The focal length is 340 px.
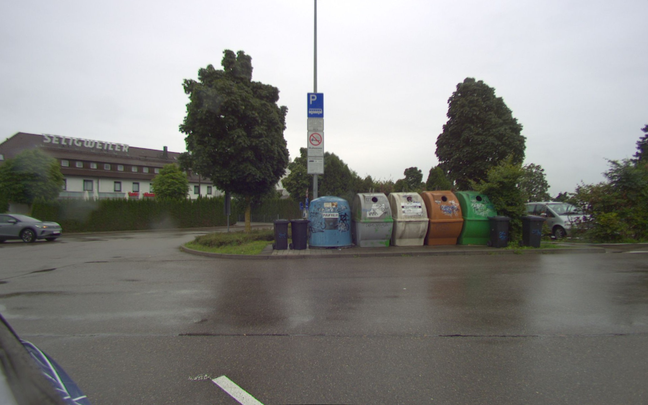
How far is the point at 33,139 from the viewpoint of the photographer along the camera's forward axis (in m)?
47.5

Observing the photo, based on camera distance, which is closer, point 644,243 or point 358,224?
point 358,224

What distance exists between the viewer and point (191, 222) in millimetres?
34074

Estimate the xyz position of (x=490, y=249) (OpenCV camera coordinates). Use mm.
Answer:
(4863, 1334, 9532)

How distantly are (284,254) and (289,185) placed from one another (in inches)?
701

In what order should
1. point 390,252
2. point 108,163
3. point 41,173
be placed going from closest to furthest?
point 390,252 < point 41,173 < point 108,163

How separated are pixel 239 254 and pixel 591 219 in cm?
1260

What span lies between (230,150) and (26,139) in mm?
51160

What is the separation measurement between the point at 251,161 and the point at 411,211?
5999 millimetres

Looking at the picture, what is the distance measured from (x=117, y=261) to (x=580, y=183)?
51.8 ft

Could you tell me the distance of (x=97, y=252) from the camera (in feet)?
38.8

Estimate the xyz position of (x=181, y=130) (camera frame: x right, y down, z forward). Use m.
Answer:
(-5.29, -2.64, 12.97)

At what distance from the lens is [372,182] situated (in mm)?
12324

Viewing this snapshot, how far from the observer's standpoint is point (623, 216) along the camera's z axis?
11.5 meters

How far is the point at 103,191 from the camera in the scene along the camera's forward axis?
49.9 metres

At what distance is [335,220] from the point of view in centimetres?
1027

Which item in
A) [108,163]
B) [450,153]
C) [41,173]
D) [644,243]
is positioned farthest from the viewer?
[108,163]

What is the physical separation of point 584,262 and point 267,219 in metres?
35.9

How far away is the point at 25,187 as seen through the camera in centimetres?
3031

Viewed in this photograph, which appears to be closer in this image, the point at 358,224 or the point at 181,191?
the point at 358,224

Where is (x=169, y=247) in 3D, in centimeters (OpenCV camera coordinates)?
(-588, 176, 1321)

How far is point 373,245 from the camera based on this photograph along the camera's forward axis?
411 inches

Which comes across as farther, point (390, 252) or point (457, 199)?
point (457, 199)
